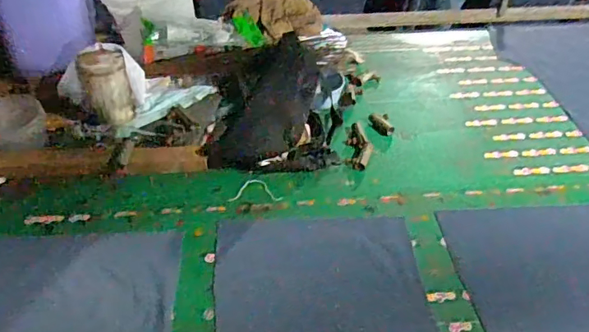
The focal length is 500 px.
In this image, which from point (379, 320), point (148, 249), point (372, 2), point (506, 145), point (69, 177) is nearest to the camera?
point (379, 320)

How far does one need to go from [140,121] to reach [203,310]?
1.514 feet

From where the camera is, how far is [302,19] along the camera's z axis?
1.223 metres

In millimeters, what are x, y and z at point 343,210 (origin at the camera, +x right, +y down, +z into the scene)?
(87, 79, 876)

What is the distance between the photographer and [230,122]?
1032 mm

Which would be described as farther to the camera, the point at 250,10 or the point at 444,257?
the point at 250,10

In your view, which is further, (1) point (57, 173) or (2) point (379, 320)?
(1) point (57, 173)

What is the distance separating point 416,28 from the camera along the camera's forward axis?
152.1cm

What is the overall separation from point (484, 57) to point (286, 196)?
29.56 inches

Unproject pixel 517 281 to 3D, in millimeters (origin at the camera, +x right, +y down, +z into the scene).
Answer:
(343, 178, 769)

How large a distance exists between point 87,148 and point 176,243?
30.6cm

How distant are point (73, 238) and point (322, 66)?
0.611m

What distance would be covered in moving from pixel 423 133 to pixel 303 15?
1.379ft

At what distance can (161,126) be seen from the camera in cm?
99.5

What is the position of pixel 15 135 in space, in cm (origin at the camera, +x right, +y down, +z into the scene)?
(-55.4, -6.1, 97.7)

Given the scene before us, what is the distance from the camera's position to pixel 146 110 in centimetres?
103.1

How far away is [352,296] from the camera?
2.437ft

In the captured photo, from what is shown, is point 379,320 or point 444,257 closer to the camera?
point 379,320

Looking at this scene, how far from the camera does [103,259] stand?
0.768 metres

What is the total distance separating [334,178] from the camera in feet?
3.109

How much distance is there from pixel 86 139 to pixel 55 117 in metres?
0.101

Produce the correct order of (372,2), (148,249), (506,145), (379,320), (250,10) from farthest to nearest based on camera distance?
(372,2), (250,10), (506,145), (148,249), (379,320)

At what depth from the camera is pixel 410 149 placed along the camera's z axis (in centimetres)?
103.0
